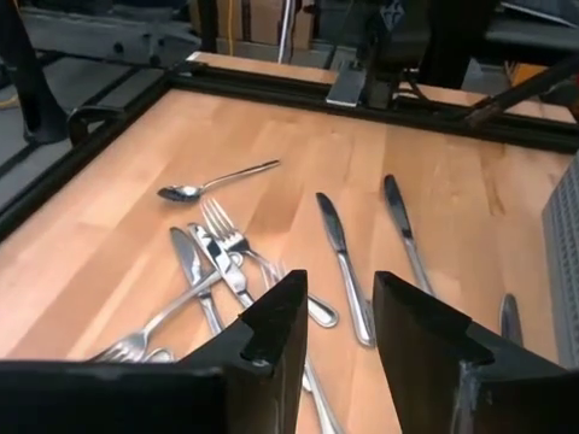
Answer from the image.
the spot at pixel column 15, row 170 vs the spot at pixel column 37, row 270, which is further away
the spot at pixel column 15, row 170

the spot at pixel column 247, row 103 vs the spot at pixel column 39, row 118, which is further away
the spot at pixel column 39, row 118

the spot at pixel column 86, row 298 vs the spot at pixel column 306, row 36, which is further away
the spot at pixel column 306, row 36

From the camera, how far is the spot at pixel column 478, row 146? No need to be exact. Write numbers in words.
six hundred one millimetres

